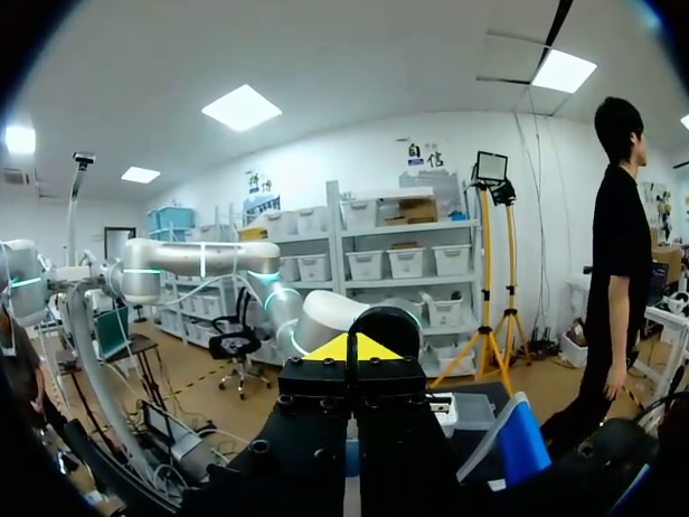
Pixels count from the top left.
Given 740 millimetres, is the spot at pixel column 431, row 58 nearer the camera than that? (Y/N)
N
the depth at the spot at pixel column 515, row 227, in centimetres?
188.3
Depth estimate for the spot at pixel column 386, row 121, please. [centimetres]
224.2
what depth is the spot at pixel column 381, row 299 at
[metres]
2.082
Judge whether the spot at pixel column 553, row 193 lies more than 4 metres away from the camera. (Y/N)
N
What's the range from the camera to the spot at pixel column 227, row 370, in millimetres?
2154
